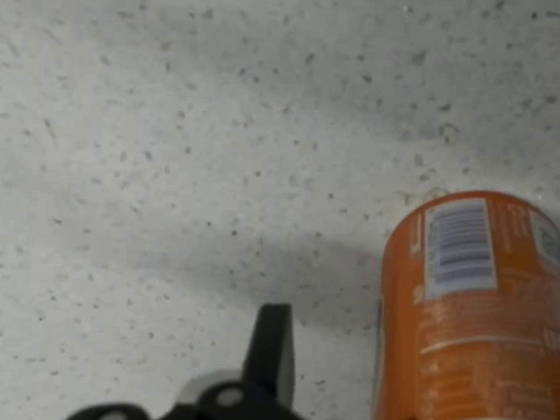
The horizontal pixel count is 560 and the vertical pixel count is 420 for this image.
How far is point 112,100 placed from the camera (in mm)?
200

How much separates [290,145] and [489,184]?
60 millimetres

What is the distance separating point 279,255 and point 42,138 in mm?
80

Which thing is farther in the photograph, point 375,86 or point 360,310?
point 360,310

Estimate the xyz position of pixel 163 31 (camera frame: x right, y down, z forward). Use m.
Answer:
(-0.030, -0.047, 0.185)

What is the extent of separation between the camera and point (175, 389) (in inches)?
10.67

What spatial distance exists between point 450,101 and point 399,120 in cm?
1.5

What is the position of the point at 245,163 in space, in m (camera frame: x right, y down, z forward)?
(-0.010, -0.014, 0.204)

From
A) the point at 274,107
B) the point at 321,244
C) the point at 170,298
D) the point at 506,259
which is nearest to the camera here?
the point at 506,259

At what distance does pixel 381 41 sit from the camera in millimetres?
176

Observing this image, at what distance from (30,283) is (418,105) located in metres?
0.153

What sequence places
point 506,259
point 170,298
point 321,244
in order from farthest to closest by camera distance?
point 170,298, point 321,244, point 506,259

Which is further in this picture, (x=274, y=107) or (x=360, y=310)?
(x=360, y=310)

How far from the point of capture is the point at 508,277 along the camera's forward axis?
0.164 m

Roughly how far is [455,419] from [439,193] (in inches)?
3.18

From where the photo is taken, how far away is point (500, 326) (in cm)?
15.1

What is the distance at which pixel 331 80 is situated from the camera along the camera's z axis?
0.604ft

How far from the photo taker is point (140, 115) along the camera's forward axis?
20.1 cm

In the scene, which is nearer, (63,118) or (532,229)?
(532,229)

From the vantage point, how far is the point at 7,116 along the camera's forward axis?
0.209 meters

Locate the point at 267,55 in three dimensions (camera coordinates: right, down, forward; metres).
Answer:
(-0.003, -0.041, 0.183)

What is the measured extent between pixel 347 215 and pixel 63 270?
0.341 ft

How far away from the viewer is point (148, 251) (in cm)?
23.1
